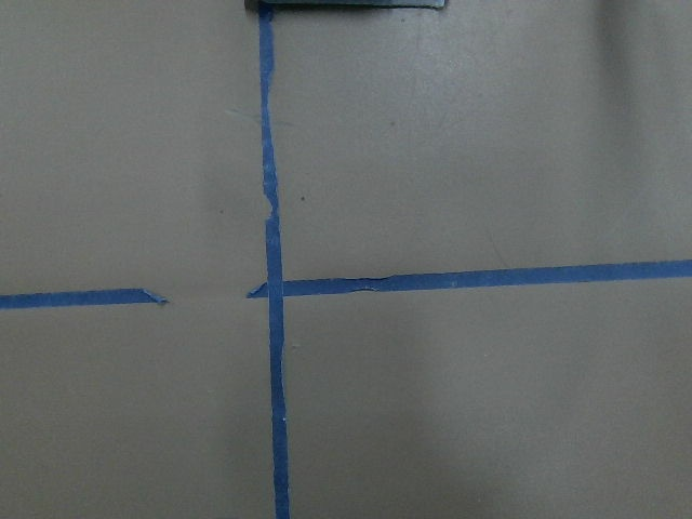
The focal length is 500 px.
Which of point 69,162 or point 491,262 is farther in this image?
point 69,162

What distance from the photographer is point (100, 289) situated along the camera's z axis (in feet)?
1.114

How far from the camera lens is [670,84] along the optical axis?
11.81 inches

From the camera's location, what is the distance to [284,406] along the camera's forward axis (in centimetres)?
32.2

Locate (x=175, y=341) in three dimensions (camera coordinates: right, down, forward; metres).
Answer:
(-0.114, 0.055, 0.332)

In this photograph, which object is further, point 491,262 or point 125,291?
point 125,291

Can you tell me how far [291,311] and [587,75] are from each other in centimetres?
23.6

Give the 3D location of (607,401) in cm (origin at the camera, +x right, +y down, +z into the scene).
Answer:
(15.5, 8.6, 29.9)

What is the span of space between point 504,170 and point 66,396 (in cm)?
32.6

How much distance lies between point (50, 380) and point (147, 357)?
0.238ft

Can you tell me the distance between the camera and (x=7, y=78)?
1.158 ft

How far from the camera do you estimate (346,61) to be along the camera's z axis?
324 millimetres

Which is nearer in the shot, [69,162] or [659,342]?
[659,342]

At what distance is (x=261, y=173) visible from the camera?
329mm

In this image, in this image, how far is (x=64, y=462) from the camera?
0.338 m

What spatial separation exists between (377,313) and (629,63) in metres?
0.217

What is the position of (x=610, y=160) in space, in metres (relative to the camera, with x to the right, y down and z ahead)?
(0.159, -0.059, 0.303)

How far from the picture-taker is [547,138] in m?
0.307

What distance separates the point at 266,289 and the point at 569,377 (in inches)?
7.68

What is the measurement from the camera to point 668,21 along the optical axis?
0.301 m

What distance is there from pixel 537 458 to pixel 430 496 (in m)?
0.069
